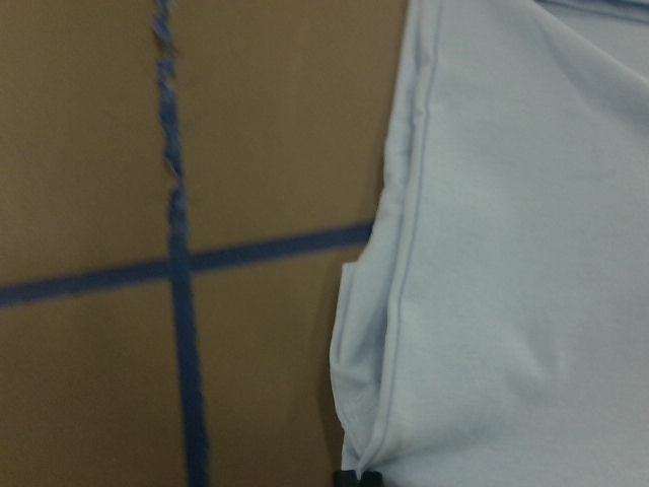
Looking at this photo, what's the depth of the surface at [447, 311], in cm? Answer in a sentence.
The distance from the camera to the surface at [447, 311] comes out to 21.1 cm.
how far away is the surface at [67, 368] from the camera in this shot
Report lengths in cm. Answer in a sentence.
Looking through the camera, the surface at [67, 368] is about 21.0 cm away.
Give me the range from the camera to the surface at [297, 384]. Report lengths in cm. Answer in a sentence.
Looking through the camera, the surface at [297, 384] is about 20.5 cm away.
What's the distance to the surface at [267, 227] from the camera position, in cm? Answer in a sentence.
The surface at [267, 227] sits 22.7 cm from the camera.
